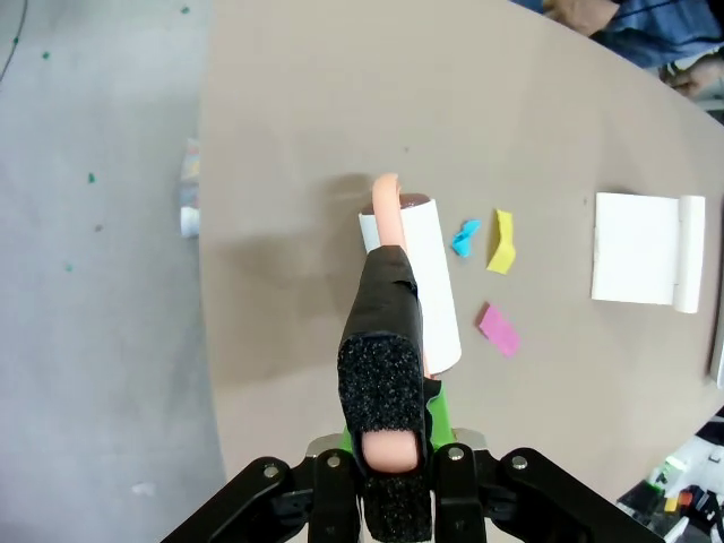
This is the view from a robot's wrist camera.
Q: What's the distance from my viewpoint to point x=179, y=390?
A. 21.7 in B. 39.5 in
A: B
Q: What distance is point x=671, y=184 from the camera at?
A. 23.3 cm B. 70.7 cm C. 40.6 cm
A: C
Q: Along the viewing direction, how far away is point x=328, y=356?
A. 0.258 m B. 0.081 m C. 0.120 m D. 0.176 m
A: A
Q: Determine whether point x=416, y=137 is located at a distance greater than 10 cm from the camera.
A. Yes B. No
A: A
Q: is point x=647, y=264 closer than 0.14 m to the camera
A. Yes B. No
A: B
